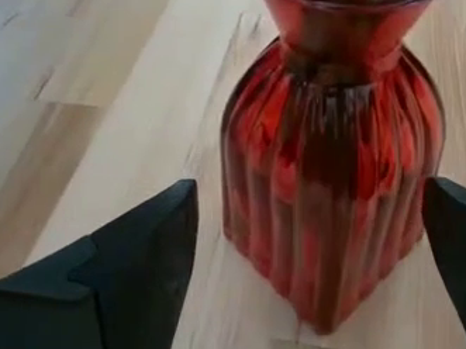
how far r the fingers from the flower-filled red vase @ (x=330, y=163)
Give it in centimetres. Around 0.9 cm to the flower-filled red vase @ (x=330, y=163).
